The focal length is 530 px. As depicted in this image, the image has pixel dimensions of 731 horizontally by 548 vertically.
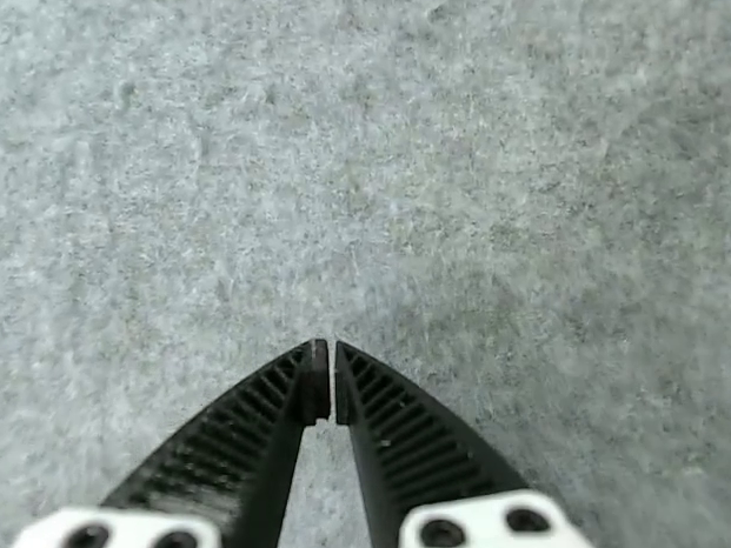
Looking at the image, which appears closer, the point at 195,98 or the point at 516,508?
the point at 516,508

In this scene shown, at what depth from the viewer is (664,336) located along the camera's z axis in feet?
0.462

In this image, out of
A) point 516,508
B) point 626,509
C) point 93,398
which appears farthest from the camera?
point 93,398

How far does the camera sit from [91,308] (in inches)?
6.71

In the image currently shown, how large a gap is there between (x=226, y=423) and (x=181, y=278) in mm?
79

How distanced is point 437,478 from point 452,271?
7.7 cm

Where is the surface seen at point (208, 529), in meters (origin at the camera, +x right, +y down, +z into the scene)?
(-0.021, 0.034, 0.072)

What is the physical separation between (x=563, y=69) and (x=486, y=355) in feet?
0.283

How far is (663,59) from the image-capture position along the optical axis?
6.06 inches

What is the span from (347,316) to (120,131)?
10.3 centimetres

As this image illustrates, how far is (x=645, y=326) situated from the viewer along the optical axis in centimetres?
14.2

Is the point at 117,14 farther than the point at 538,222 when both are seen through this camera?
Yes

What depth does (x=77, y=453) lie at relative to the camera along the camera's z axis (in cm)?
16.2

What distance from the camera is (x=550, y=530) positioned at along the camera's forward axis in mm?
74

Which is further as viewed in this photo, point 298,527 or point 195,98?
point 195,98

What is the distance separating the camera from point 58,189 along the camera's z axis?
0.181 m

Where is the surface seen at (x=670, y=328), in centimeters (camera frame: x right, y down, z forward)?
(7.8, 1.4, 14.1)

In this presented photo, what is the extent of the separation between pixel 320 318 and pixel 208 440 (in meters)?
0.067

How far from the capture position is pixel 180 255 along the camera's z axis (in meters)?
0.169

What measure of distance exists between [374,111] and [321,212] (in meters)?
0.036

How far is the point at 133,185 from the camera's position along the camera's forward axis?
176 millimetres

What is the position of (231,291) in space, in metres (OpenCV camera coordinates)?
(-0.041, 0.005, 0.163)

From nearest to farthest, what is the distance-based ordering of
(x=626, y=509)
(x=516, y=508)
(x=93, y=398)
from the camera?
(x=516, y=508) → (x=626, y=509) → (x=93, y=398)
